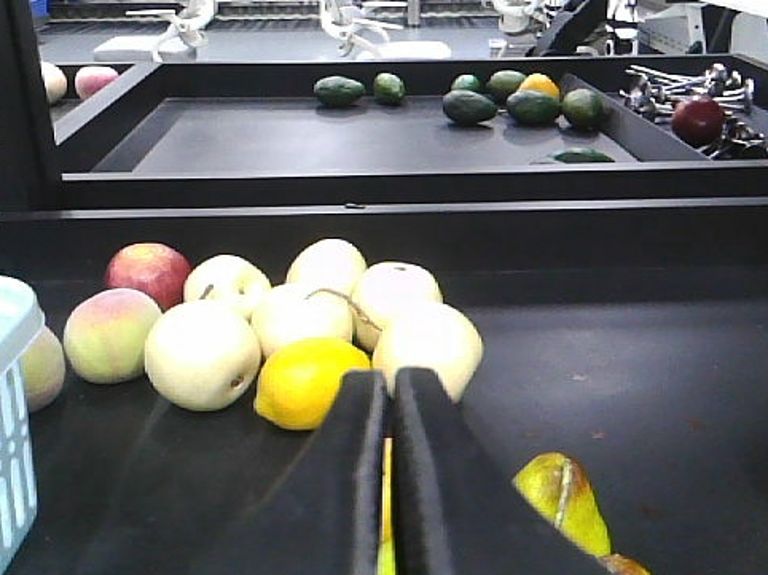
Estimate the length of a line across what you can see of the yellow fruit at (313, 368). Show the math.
Real size ≈ 7.6 cm
Edges: (270, 419), (338, 339)
Size in pixels = √((338 - 270)² + (419 - 339)²) = 105 px
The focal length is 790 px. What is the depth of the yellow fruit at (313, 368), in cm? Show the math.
Distance from the camera = focal length · real size / size in pixels = 790 · 7.6 / 105 = 57.2 cm
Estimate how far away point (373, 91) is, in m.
1.592
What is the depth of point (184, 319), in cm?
59.7
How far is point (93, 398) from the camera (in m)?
0.631
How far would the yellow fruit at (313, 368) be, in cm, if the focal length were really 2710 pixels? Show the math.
Distance from the camera = focal length · real size / size in pixels = 2710 · 7.6 / 105 = 196.2 cm
